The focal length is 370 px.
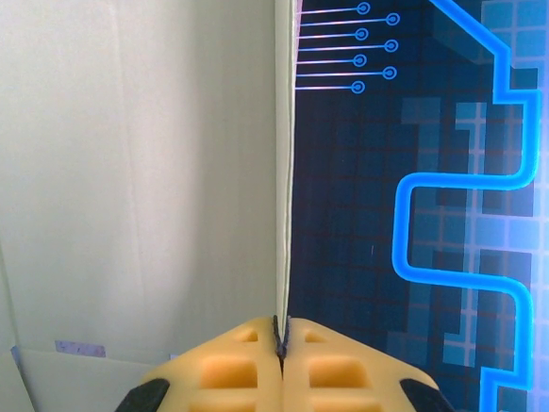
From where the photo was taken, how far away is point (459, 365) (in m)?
0.418

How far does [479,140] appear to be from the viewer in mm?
433

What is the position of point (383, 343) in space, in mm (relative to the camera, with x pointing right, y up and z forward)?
(131, -166, 443)

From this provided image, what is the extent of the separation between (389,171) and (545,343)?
254 millimetres

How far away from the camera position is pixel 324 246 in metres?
0.473

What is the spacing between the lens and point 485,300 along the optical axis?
41.7cm

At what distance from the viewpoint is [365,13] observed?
0.487 meters

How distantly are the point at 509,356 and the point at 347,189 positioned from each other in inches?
10.26

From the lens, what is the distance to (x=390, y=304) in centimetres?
44.5

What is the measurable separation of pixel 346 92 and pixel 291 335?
0.451 m

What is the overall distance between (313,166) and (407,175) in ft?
0.390

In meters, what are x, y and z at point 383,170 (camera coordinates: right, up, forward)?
(0.137, 0.045, 0.462)

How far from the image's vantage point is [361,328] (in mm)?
452

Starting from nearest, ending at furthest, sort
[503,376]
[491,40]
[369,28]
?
[503,376] → [491,40] → [369,28]

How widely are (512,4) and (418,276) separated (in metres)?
0.348

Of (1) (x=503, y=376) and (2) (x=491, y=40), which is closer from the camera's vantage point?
(1) (x=503, y=376)

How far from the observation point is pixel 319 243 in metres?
0.476

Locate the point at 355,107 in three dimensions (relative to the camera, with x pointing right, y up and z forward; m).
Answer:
(0.105, 0.129, 0.479)

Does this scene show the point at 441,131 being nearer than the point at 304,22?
Yes

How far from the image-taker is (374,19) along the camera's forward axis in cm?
48.2

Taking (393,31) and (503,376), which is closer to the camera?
(503,376)

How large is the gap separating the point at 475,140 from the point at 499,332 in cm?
22.1

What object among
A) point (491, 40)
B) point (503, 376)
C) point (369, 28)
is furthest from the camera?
point (369, 28)
